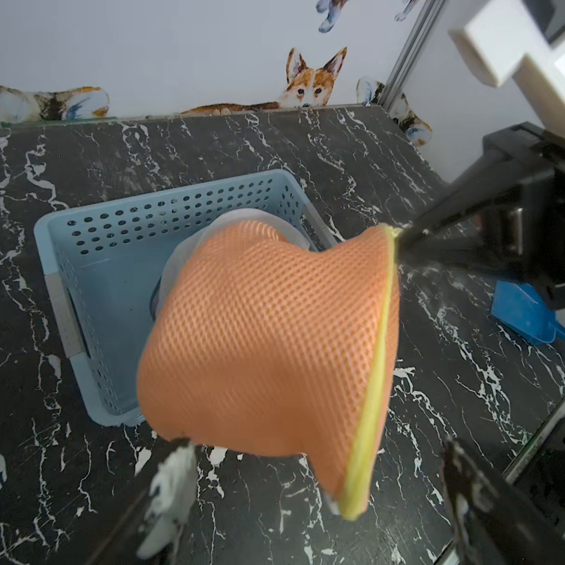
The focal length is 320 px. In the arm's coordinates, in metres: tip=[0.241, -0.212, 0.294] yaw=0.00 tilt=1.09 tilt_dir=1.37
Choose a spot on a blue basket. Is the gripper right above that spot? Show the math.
Blue basket: pixel (108, 244)
Where the gripper would land: (223, 486)
Offset right in the picture ≈ -0.167 m
Offset up in the picture ≈ 0.221 m
Picture right, in the arm's axes = (cos(yaw), sin(yaw)) = (cos(0.00), sin(0.00)) = (1.000, 0.000)
Picture up, in the arm's axes = (-sin(yaw), cos(yaw)) = (0.000, 1.000)
Move = offset right · picture right + offset up · picture up = -0.167 · (1.000, 0.000) + 0.221 · (0.000, 1.000) = (-0.167, 0.221) m
Target = tip + move = (0.241, -0.212) + (-0.167, 0.221) = (0.074, 0.009) m
Length of the move = √((-0.167)² + 0.221²) = 0.277 m
Lined up (within 0.02 m)? 0.277 ≥ 0.02, so no
